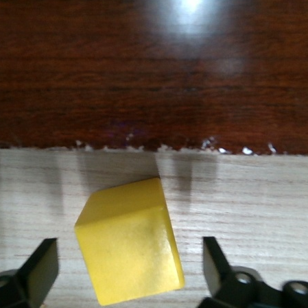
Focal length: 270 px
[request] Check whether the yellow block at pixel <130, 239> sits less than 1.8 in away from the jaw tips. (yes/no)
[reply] Yes.
